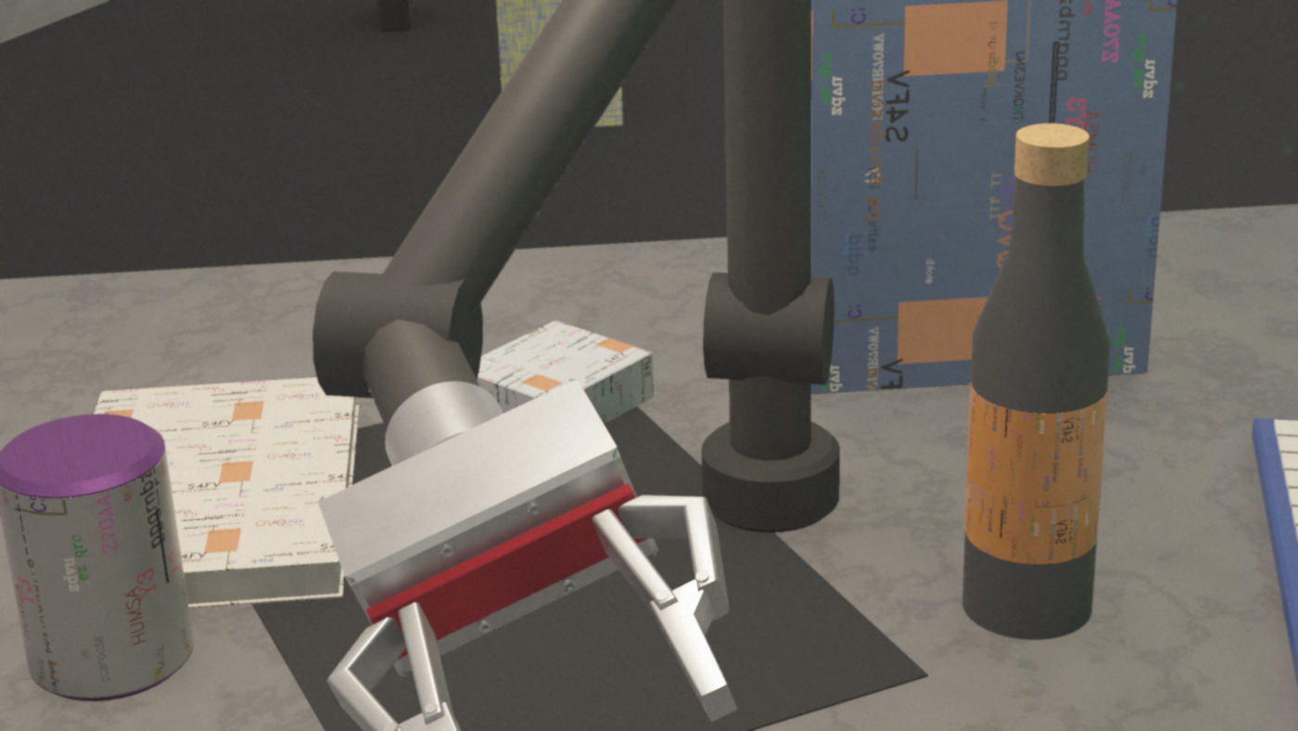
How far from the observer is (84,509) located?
88.6cm

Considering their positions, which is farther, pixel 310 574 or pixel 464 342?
pixel 310 574

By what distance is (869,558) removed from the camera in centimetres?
102.2

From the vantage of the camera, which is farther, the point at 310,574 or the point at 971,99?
the point at 971,99

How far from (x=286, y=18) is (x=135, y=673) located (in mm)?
3537

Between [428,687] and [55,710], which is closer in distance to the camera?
[428,687]

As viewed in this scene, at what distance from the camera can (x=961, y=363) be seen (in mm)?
1186

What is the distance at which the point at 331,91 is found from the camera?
3.860 metres

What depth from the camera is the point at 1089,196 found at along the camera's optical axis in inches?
45.23

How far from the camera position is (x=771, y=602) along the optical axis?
3.234 feet

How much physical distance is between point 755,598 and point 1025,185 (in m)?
0.241

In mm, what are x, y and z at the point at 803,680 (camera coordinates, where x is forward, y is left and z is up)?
(926, -68, -139)

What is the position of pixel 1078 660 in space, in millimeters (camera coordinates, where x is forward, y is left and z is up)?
(936, -192, -132)

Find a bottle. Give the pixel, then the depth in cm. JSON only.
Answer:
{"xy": [1037, 408], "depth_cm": 90.3}

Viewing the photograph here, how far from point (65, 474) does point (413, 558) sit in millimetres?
227

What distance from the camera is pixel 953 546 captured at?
103.0 cm

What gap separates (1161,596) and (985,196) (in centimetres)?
26.4

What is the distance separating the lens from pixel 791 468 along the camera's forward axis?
3.386 ft
